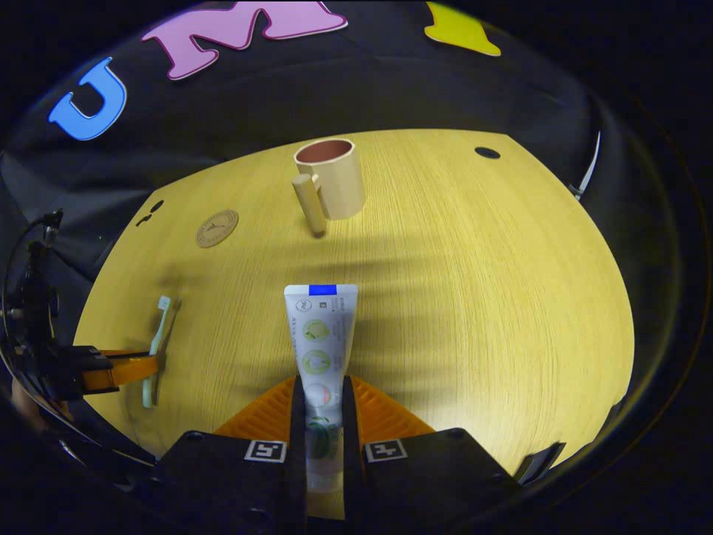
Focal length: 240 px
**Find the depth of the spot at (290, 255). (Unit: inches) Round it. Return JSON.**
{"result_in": 12}

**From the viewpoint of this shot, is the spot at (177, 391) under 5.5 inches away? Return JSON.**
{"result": false}

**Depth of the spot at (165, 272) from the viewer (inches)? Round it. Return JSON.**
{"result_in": 12}

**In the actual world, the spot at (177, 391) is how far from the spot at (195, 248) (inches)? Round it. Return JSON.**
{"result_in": 10}

